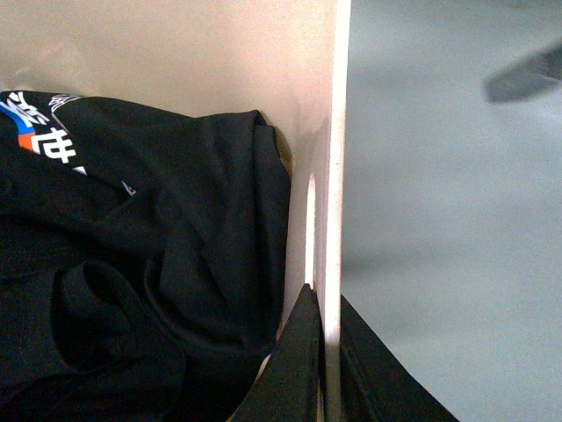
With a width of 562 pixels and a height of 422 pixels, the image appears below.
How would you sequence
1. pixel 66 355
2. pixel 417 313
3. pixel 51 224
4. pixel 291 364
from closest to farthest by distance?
pixel 291 364 → pixel 66 355 → pixel 51 224 → pixel 417 313

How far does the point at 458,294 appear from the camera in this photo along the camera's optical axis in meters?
0.345

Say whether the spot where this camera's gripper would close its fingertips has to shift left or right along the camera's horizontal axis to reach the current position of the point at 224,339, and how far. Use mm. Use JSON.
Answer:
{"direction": "left", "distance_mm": 45}

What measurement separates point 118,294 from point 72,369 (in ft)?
0.167

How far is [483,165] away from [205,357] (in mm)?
335

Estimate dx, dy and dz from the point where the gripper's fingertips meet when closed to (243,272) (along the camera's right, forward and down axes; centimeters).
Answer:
(-3.2, 12.6, 1.4)

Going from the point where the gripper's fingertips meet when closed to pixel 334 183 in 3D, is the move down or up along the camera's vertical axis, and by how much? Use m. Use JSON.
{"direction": "up", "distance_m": 0.030}

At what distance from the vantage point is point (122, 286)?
0.239m

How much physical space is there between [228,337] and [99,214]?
0.140 metres

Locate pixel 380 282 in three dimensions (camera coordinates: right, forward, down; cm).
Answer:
(9.8, 34.5, 6.6)

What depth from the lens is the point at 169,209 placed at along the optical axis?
25.8 centimetres

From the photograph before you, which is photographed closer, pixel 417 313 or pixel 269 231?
pixel 269 231

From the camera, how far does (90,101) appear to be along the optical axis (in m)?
0.272

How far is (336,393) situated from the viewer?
7.8cm

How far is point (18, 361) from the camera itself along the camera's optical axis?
0.208 metres

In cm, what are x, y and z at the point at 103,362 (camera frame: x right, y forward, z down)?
(-11.7, 22.7, 9.6)

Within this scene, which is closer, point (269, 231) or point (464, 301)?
point (269, 231)

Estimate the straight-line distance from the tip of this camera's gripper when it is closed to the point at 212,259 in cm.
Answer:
14.2

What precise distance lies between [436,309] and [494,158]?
175 millimetres

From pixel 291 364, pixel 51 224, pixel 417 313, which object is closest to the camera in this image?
pixel 291 364

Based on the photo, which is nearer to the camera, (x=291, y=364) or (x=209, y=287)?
(x=291, y=364)

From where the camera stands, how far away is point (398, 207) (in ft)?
1.181

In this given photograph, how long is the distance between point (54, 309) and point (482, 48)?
1.590 feet

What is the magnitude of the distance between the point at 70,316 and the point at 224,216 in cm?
11.9

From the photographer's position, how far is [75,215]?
267mm

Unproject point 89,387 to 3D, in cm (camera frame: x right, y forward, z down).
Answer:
(-12.3, 22.2, 11.0)

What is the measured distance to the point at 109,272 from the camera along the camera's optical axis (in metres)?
0.240
